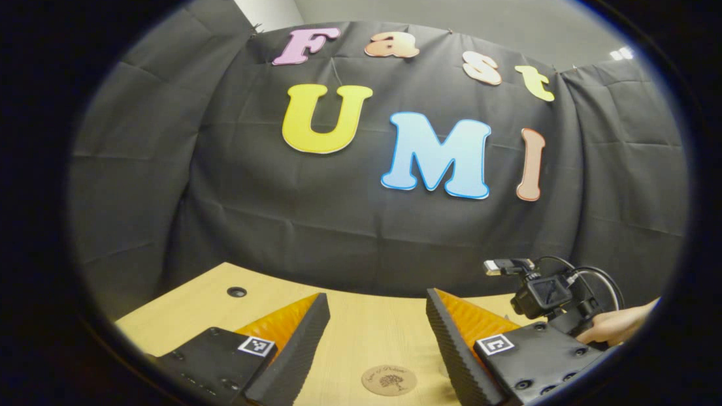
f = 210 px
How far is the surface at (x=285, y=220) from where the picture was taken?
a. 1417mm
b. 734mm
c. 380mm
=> b. 734mm
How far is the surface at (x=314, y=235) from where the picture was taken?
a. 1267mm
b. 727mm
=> b. 727mm
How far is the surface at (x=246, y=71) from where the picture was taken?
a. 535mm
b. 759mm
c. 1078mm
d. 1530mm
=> b. 759mm
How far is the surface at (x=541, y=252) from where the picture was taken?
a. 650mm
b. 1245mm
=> a. 650mm
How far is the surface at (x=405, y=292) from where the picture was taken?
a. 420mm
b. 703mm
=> b. 703mm
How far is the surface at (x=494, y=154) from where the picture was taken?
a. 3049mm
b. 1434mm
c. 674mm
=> c. 674mm
